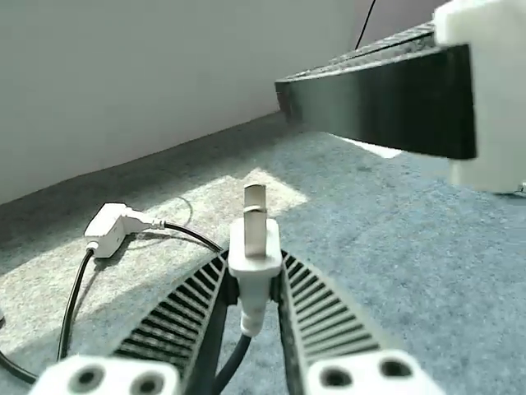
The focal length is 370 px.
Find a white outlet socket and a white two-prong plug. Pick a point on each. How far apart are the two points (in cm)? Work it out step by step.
White outlet socket: pixel (108, 231), depth ≈ 31.2 cm
White two-prong plug: pixel (256, 239), depth ≈ 11.6 cm
Difference across the image ≈ 12.8 cm
Depth difference = 31.2 - 11.6 = 19.6 cm
Total distance = √(difference across the image² + depth difference²) = √(12.8² + 19.6²) = 23.4 cm
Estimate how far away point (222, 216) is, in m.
0.367
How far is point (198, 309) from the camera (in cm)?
9.7
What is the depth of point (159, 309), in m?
0.095
